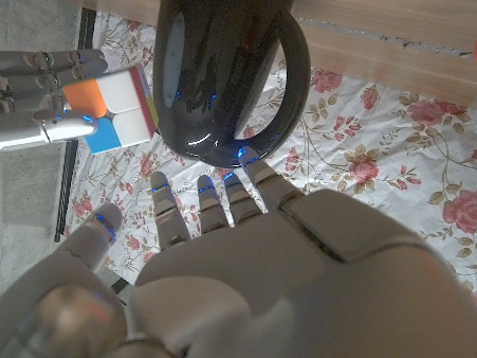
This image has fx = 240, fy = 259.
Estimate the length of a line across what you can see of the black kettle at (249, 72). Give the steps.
Real size ≈ 17.6 cm
Edge pixels: (153, 72), (309, 72)
Size in the image = 309 - 153 = 156 px
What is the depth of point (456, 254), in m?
0.477
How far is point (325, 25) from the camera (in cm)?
31.9
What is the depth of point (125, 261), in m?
0.892
